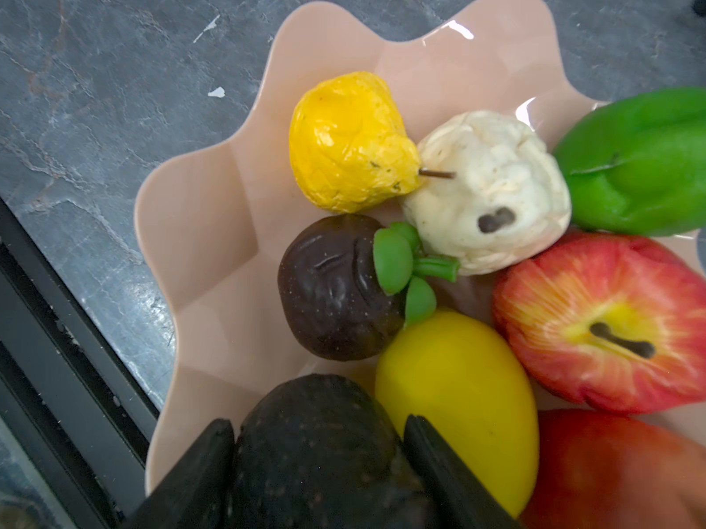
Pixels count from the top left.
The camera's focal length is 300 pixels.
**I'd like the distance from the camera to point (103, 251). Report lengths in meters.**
roughly 0.154 m

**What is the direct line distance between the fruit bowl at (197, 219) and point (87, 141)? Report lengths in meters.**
roughly 0.120 m

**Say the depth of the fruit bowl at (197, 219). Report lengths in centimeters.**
roughly 11.5 cm

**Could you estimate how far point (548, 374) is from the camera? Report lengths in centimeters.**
roughly 12.0 cm

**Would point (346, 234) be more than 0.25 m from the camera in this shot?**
no

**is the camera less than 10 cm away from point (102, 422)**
no

